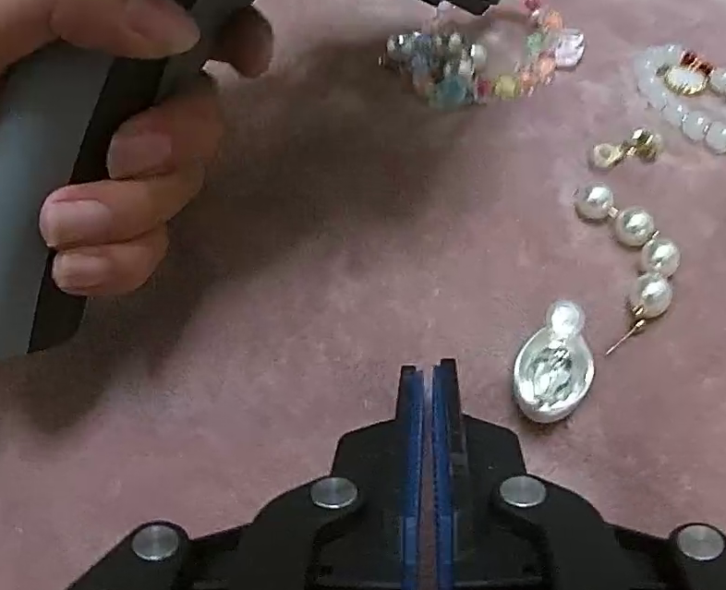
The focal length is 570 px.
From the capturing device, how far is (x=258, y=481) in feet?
0.426

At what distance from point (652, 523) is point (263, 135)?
0.175 m

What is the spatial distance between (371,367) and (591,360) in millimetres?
53

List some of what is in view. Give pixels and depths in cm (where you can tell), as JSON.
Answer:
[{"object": "gold earring", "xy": [629, 150], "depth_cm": 17.1}, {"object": "coloured bracelet", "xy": [476, 59]}, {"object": "white bracelet", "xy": [711, 100]}, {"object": "pearl strand", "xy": [635, 234]}, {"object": "silver pendant", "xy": [553, 376], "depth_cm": 12.3}]

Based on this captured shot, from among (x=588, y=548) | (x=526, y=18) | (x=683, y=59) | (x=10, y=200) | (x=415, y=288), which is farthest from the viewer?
(x=526, y=18)

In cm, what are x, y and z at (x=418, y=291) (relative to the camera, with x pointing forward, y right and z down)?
(15.2, 1.5, -0.1)

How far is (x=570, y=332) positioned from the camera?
0.128 metres

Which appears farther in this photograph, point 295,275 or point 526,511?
point 295,275

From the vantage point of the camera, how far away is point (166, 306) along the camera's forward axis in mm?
165

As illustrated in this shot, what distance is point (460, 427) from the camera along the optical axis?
0.101m

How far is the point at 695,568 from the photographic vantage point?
61 mm

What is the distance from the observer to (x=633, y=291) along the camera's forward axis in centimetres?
13.8

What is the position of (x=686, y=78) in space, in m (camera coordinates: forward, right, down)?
(0.189, 0.129, -0.085)

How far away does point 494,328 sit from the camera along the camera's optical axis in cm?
14.0

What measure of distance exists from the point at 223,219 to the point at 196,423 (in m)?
0.069

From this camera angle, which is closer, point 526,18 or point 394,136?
point 394,136

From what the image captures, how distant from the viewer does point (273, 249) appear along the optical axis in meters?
0.169

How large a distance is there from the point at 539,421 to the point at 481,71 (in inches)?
5.60
